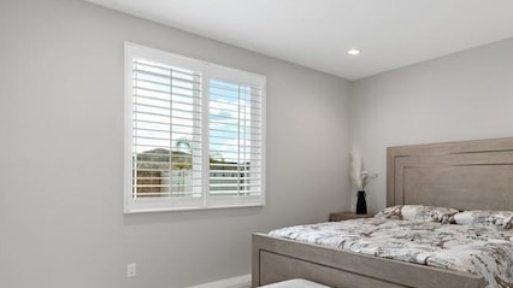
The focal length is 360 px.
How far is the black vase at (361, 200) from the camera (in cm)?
487.9
